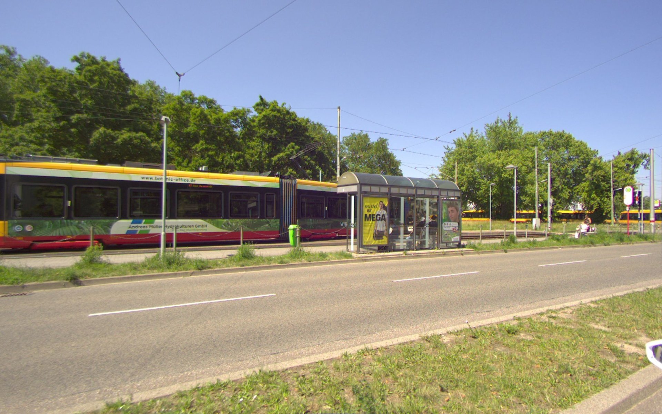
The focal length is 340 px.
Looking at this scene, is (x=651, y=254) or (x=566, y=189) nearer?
(x=651, y=254)

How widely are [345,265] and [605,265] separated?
8.13m

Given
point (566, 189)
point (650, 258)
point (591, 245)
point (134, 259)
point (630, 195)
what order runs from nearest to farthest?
point (134, 259) → point (650, 258) → point (591, 245) → point (630, 195) → point (566, 189)

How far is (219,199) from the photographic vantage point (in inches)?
630

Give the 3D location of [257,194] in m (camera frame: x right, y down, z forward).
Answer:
(-3.83, -0.72, 17.00)

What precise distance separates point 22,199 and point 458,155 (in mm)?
65524

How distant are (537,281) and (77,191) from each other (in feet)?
58.0

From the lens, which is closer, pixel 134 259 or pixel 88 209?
pixel 134 259

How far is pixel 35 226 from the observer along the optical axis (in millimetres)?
12324

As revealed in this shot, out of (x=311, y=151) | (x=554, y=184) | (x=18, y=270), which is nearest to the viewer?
(x=18, y=270)

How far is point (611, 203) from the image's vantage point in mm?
58982

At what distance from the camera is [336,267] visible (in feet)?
33.4

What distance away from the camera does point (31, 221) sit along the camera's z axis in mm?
12291

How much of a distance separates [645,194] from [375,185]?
1196 inches

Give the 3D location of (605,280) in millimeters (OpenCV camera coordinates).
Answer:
(6505, 1634, 8103)

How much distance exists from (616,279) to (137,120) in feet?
119

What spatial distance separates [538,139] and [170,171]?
80.9 metres

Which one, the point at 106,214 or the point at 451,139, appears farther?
the point at 451,139

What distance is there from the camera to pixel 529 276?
27.8 feet

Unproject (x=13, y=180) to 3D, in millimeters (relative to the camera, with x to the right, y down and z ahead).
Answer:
(-11406, -1006, 12091)

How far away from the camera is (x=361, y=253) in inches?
480

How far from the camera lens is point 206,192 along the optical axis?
18.0 meters

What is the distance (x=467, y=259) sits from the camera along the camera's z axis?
11.9m
